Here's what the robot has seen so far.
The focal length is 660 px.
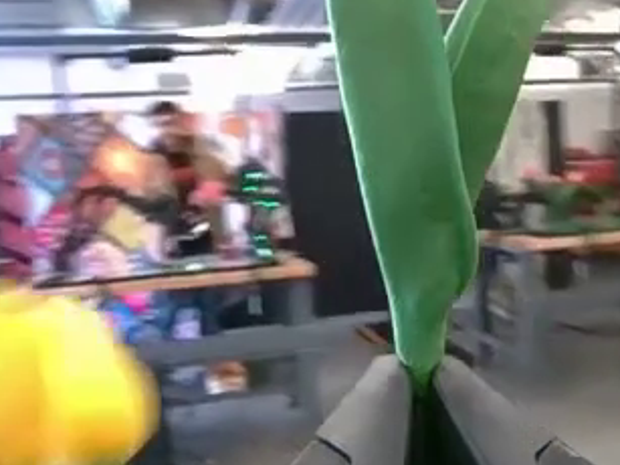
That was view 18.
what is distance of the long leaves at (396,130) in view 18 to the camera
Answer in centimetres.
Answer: 10
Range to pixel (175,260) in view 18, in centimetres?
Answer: 321
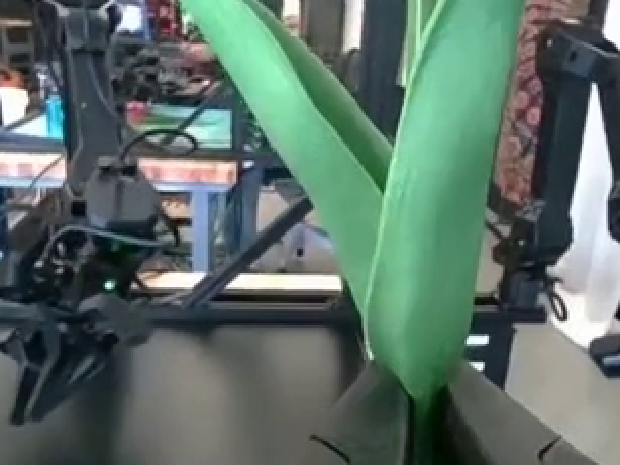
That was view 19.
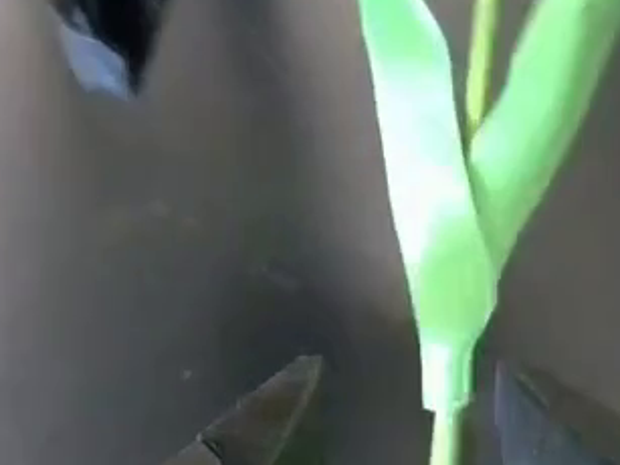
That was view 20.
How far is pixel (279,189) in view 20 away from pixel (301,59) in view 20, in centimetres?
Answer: 7
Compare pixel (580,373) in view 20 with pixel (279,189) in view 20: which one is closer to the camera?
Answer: pixel (580,373) in view 20
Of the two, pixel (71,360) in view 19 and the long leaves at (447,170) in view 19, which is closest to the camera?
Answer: long leaves at (447,170) in view 19
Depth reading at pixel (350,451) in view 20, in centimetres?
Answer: 23
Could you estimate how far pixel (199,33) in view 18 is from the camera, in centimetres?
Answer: 508
